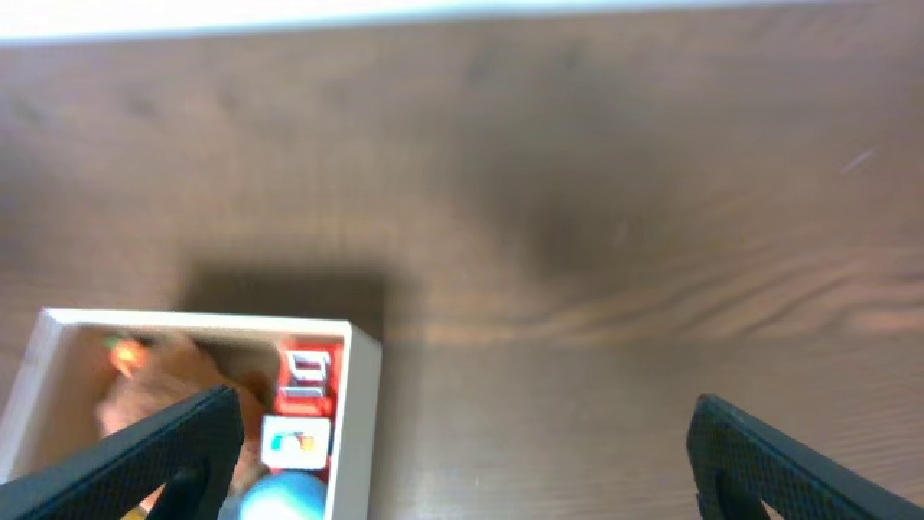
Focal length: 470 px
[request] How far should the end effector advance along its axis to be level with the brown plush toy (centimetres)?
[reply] 17.7
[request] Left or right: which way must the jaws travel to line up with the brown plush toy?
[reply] left
